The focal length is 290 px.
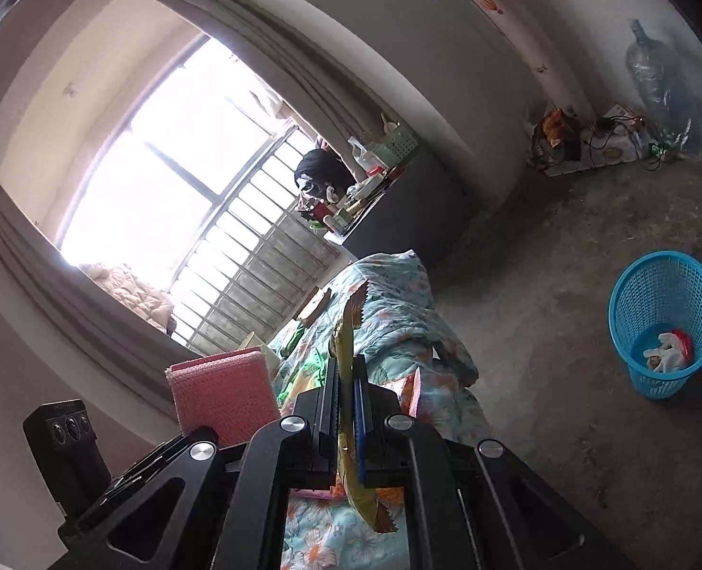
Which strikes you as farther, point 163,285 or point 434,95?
point 163,285

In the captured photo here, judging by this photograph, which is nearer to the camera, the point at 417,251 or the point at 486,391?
the point at 486,391

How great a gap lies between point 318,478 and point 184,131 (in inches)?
113.75

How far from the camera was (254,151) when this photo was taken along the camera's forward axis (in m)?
2.34

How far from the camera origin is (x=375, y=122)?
1334mm

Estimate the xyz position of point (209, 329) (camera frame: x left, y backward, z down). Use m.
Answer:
(1.340, -2.533, 0.418)

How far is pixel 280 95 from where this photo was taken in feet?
3.89

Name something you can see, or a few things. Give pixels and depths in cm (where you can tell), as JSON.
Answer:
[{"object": "blue plastic mesh waste basket", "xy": [663, 324]}, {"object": "flat yellow snack packet", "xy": [346, 343], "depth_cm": 11.3}]

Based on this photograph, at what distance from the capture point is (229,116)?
7.091 feet

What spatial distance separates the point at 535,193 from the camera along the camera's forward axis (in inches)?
40.97

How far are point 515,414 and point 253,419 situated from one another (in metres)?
0.69

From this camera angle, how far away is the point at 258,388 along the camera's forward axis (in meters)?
0.20

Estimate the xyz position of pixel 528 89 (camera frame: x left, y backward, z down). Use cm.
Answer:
(-93.9, -107.8, -103.8)

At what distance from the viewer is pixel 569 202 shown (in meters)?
0.85

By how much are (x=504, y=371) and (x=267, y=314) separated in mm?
2265

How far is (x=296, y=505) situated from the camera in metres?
0.29

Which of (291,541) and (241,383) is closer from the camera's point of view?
(241,383)

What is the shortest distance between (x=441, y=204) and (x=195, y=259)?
2.05 metres
